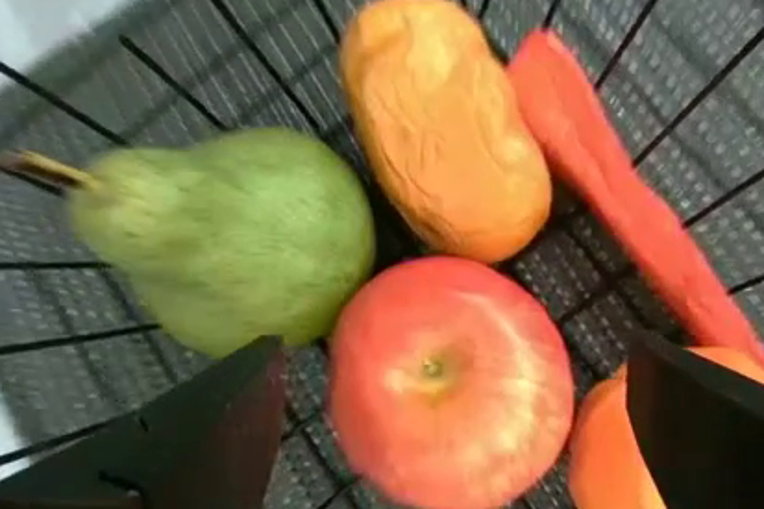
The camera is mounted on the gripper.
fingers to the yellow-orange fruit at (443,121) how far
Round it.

9 cm

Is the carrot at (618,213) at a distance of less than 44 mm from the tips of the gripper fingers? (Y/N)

N

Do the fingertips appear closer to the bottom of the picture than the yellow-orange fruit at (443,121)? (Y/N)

Y

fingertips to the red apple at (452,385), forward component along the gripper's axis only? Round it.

4 cm

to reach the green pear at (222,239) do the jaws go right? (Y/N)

N

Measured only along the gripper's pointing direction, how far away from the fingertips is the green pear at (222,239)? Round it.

6 cm

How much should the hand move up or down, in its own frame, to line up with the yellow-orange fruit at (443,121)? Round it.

3 cm up

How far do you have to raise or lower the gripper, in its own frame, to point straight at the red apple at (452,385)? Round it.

3 cm down

